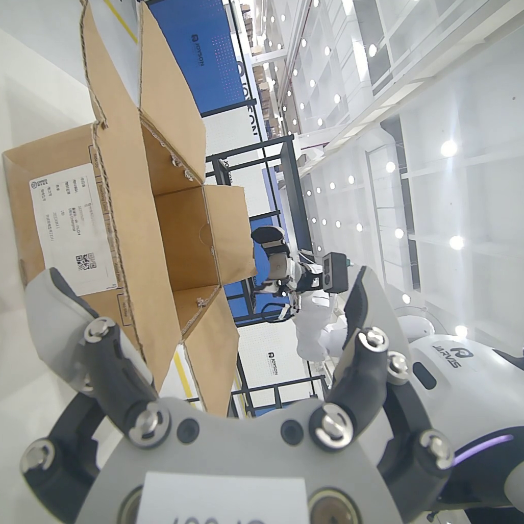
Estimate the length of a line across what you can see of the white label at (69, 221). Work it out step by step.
Actual size ≈ 12.8 cm
Endpoints: (59, 171), (85, 294)
Apparent size = √((85 − 59)² + (294 − 171)²) = 126 px
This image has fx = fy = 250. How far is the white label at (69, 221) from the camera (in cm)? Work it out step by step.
Depth = focal length × actual size ÷ apparent size = 250 × 12.8 ÷ 126 = 25.4 cm
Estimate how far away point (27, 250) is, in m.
0.247
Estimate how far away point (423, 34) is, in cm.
335.8
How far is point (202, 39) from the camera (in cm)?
282.7
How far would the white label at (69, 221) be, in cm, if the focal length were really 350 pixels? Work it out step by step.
Depth = focal length × actual size ÷ apparent size = 350 × 12.8 ÷ 126 = 35.6 cm
